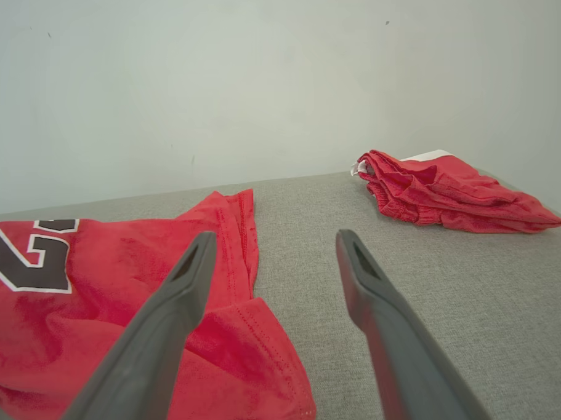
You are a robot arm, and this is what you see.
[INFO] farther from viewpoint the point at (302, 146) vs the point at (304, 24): the point at (302, 146)
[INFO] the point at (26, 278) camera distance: 18.1 cm
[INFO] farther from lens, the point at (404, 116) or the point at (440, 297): the point at (404, 116)
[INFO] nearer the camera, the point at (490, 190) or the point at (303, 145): the point at (490, 190)
